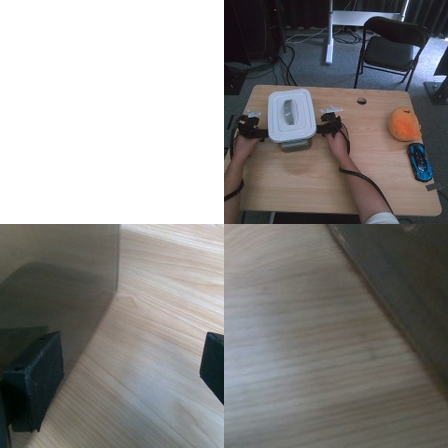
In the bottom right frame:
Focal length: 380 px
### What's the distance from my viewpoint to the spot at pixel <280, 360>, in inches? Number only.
5.6

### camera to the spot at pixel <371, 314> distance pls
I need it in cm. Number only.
15.8

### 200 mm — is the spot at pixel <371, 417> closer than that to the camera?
Yes.

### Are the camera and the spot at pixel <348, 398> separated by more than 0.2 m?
No.

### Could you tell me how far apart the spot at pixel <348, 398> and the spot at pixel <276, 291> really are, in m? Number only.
0.052

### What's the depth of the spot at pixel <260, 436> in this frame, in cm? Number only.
13.0

